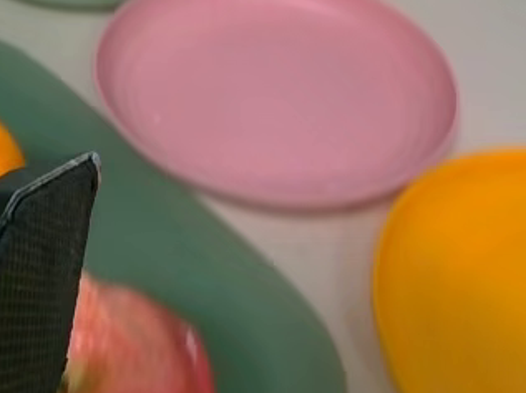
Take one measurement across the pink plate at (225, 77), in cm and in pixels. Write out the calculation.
Real size ≈ 19.5 cm
Edges: (99, 52), (454, 123)
Size in pixels = sqrt((454 - 99)^2 + (123 - 52)^2) = 362 px
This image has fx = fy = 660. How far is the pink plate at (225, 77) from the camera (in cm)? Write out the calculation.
Depth = focal length * real size / size in pixels = 660 * 19.5 / 362 = 35.6 cm
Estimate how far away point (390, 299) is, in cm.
26.8
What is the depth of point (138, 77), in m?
0.360
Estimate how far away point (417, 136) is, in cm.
34.2
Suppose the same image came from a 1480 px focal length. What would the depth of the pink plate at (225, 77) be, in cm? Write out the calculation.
Depth = focal length * real size / size in pixels = 1480 * 19.5 / 362 = 79.7 cm
